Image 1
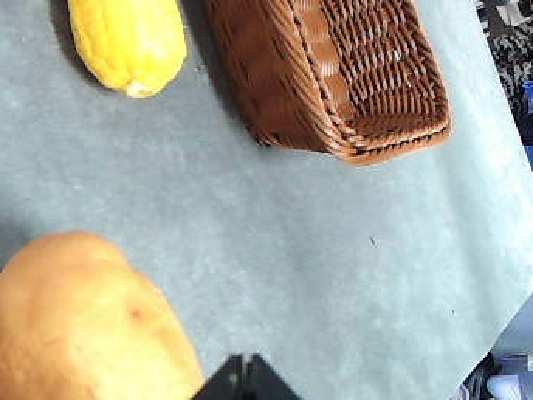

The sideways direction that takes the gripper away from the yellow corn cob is right.
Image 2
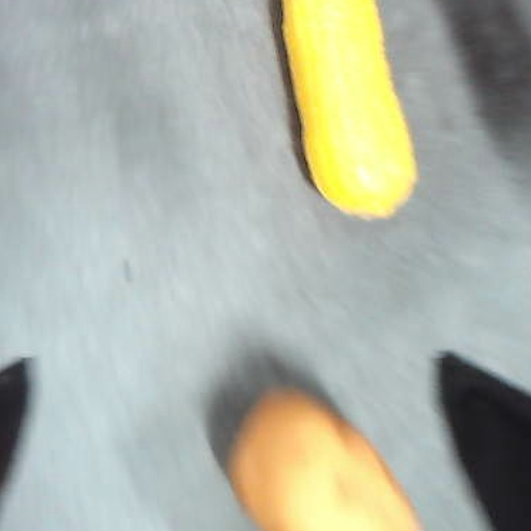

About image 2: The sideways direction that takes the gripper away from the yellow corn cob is left.
